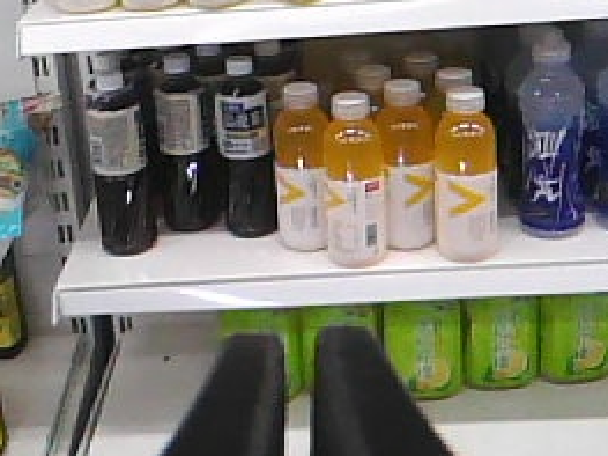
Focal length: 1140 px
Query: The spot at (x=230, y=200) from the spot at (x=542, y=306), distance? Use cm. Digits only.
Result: 41
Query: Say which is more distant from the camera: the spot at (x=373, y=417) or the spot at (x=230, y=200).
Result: spot at (x=230, y=200)
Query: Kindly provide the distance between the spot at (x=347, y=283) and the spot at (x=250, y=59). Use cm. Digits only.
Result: 27
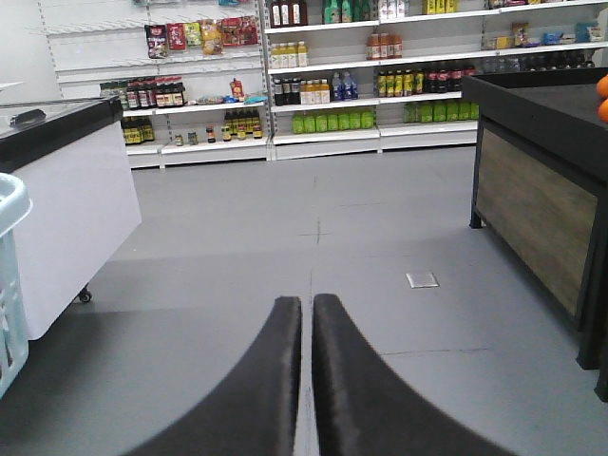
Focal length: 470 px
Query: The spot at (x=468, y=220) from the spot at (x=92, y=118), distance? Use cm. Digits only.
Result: 187
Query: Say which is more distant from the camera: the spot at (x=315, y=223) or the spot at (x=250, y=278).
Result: spot at (x=315, y=223)
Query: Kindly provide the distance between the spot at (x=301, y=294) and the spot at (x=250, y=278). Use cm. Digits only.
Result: 28
